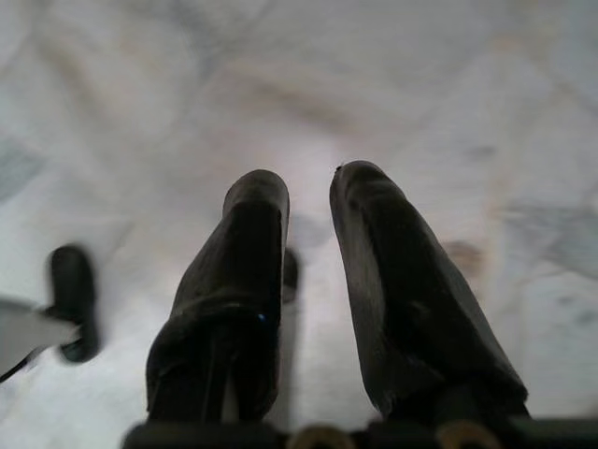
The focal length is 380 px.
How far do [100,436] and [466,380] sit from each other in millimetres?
765

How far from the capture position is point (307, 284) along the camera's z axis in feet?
2.150

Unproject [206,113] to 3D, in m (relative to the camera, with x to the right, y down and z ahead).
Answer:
(-0.161, -0.181, 0.640)

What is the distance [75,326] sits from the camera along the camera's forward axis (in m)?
0.596

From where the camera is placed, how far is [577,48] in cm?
87.6

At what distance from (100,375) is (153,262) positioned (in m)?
0.217

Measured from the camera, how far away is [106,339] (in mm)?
636

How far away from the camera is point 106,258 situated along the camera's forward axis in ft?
2.071

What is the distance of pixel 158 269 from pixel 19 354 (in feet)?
0.716

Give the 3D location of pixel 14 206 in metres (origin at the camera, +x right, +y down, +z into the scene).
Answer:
(-0.477, -0.021, 0.618)

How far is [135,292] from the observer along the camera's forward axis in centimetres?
63.7

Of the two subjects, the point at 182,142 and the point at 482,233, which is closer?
the point at 182,142

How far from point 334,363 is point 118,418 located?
39.1 cm

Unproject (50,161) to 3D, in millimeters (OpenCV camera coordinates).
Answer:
(-418, -97, 622)

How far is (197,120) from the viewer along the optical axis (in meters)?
0.639

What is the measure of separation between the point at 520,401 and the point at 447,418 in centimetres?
1.8

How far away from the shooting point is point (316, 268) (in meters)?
0.654

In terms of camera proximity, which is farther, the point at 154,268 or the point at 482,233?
the point at 482,233

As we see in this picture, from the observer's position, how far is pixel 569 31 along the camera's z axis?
2.880ft

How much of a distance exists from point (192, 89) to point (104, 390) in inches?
21.33
